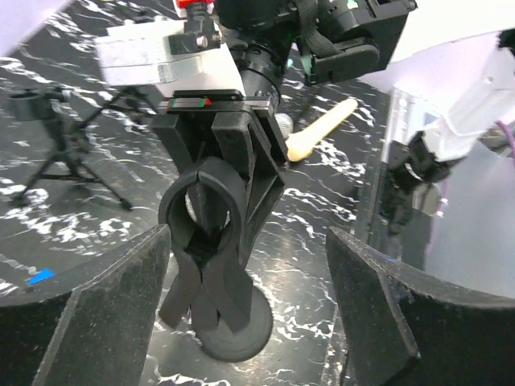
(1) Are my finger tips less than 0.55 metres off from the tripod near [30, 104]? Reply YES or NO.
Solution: YES.
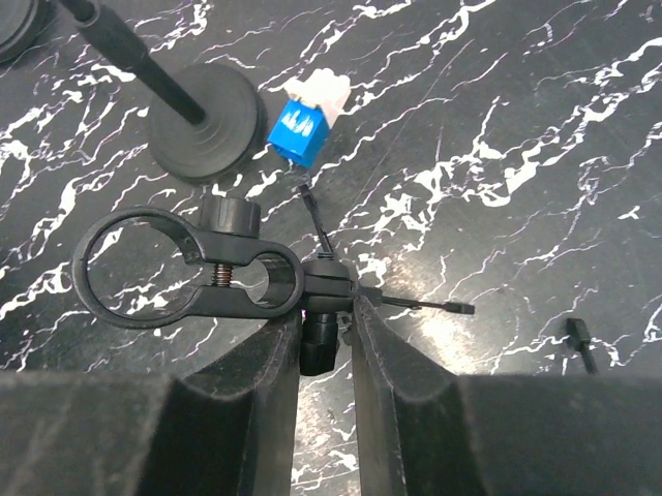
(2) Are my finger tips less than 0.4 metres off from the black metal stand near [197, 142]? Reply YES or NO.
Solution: YES.
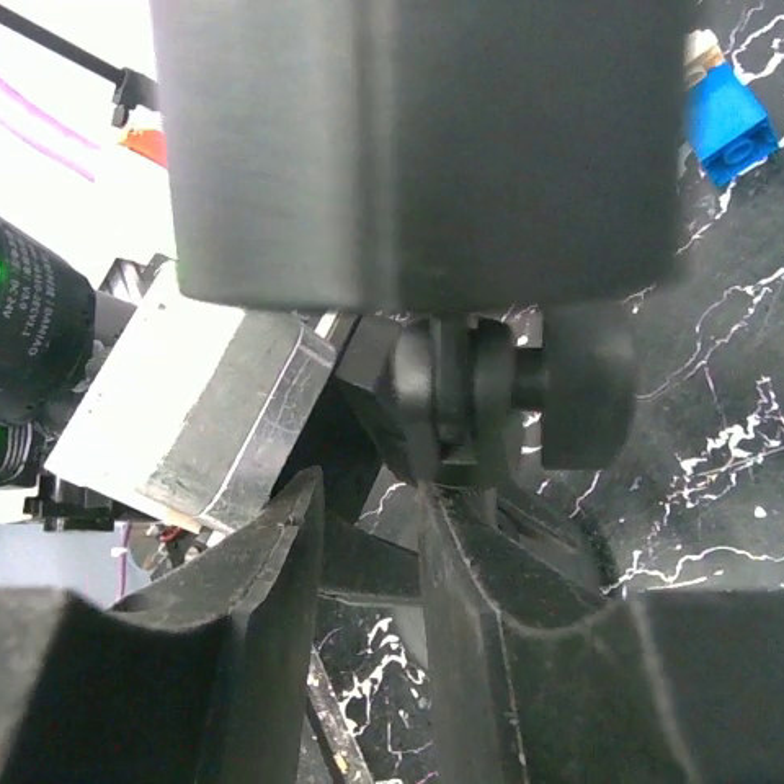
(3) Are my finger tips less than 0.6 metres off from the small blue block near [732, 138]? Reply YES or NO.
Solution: YES.
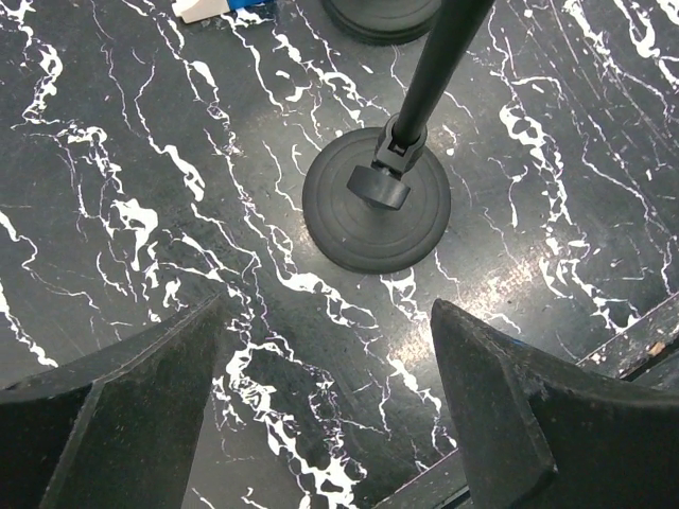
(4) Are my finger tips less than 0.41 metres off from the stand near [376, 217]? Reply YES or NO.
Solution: YES.
